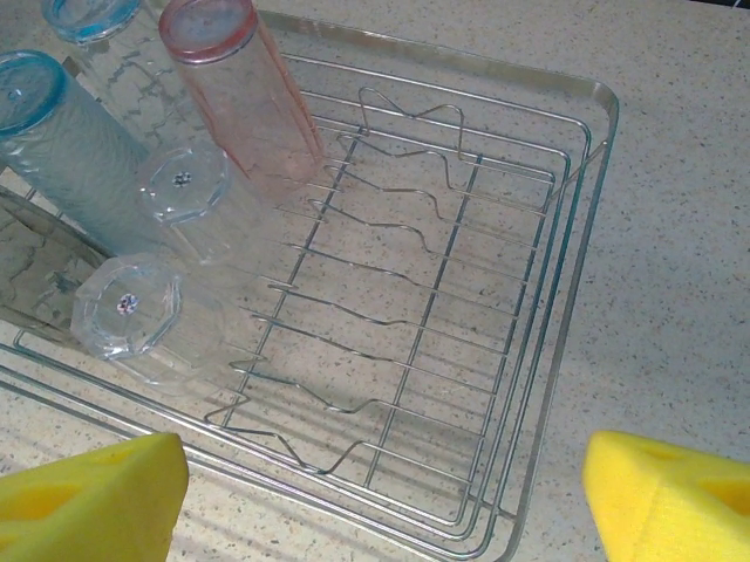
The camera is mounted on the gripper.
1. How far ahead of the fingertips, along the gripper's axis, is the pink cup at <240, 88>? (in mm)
It's 251 millimeters.
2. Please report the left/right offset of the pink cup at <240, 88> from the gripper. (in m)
Close to 0.090 meters left.
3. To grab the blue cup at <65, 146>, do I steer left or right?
Left, that's it.
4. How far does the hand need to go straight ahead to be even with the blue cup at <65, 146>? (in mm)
About 223 millimeters.
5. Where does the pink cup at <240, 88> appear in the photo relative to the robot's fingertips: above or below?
In the photo, the pink cup at <240, 88> is above the robot's fingertips.
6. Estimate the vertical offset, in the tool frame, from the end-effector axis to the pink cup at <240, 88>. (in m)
In gripper coordinates, the vertical correction needed to align with the pink cup at <240, 88> is 0.056 meters up.
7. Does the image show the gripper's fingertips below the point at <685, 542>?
No.
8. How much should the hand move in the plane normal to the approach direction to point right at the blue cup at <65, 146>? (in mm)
It's 196 millimeters left and 25 millimeters up in the gripper's frame.
